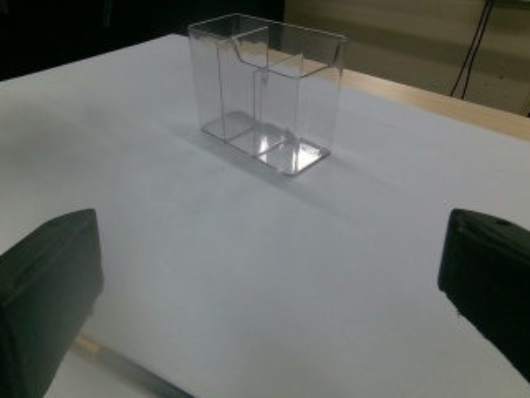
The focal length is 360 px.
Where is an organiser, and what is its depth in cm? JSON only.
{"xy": [247, 80], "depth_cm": 28.3}
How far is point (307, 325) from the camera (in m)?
0.197
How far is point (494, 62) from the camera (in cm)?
121.1
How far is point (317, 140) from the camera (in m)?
0.303
